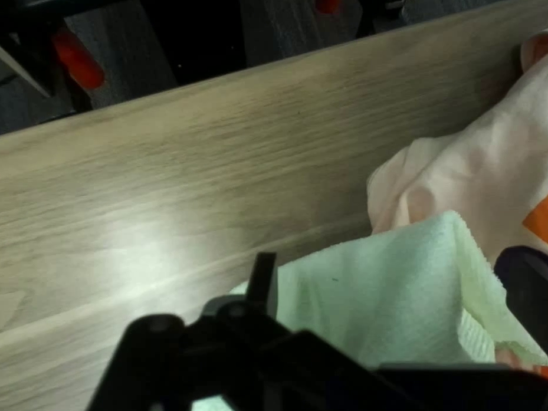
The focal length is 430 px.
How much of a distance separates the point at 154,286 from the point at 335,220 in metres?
0.11

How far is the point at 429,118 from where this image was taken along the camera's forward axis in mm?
265

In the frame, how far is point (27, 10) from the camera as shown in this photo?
0.740 ft

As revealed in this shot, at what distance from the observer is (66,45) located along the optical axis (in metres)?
0.33

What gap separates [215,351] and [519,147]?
0.17 meters

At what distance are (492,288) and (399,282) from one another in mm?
43

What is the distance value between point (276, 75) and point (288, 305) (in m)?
0.14

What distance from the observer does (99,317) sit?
0.24m

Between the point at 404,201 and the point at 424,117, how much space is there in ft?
0.26

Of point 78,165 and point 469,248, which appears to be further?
point 78,165

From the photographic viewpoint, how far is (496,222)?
0.626 feet

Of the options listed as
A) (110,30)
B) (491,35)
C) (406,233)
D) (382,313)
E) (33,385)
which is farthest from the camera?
(110,30)

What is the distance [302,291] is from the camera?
20.2cm

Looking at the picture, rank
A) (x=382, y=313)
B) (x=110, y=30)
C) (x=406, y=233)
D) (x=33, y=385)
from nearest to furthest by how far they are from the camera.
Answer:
(x=382, y=313)
(x=406, y=233)
(x=33, y=385)
(x=110, y=30)

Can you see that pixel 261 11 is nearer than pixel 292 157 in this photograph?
No

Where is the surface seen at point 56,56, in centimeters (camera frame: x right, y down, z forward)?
(-13.4, -9.2, 28.2)

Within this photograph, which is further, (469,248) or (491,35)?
(491,35)

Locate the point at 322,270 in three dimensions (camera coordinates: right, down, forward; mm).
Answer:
(23, 31, 201)

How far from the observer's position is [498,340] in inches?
6.91

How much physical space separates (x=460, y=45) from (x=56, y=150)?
0.839 ft

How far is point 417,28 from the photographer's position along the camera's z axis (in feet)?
0.90

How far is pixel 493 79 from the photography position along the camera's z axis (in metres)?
0.27

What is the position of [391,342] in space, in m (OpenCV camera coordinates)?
(0.042, 0.049, 0.150)
